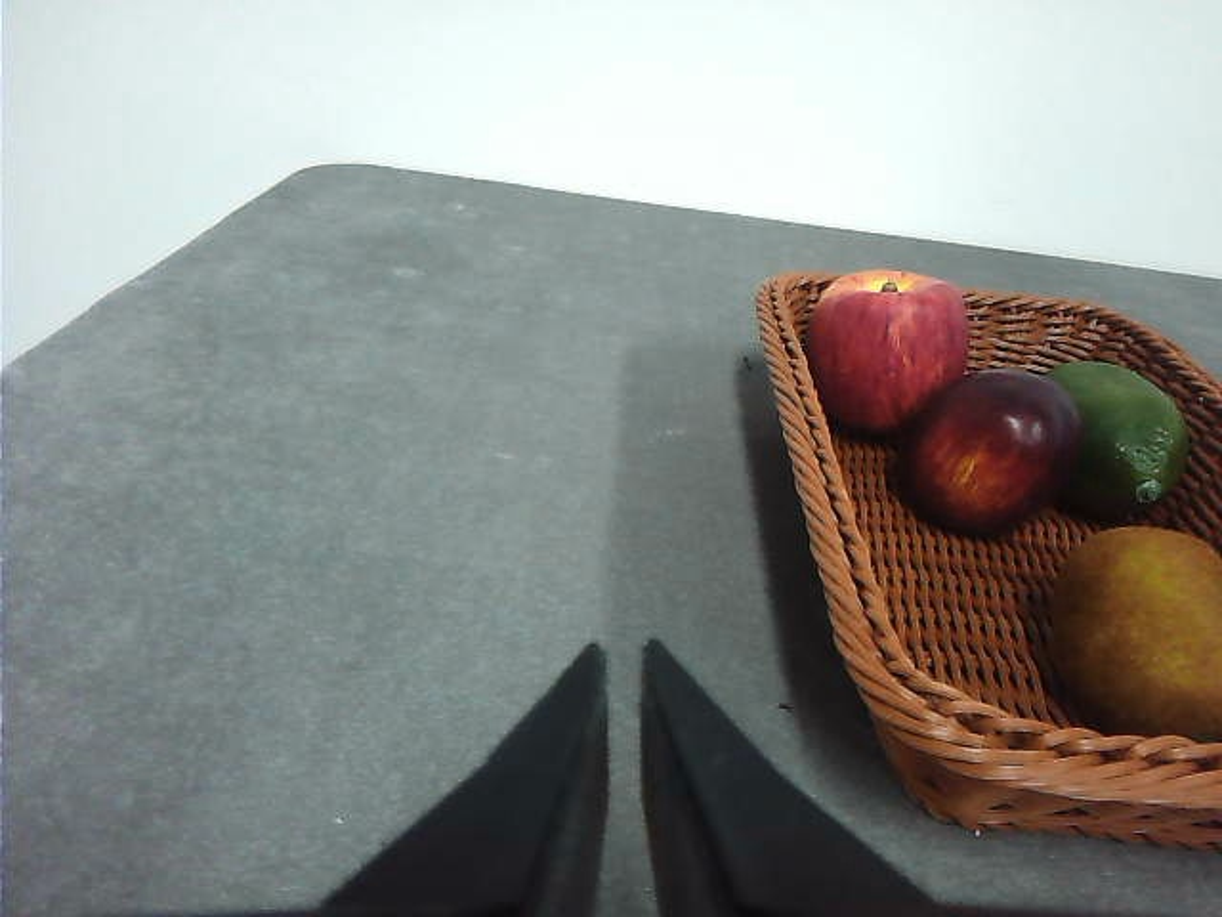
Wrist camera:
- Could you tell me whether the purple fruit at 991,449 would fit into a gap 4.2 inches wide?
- Yes.
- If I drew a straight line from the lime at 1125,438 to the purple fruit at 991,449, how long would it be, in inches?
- 2.5 inches.
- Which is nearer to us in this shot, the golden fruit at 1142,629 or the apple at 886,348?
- The golden fruit.
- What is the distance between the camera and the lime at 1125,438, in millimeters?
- 336 millimeters.
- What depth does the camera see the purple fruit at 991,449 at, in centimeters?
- 31.7 centimeters.
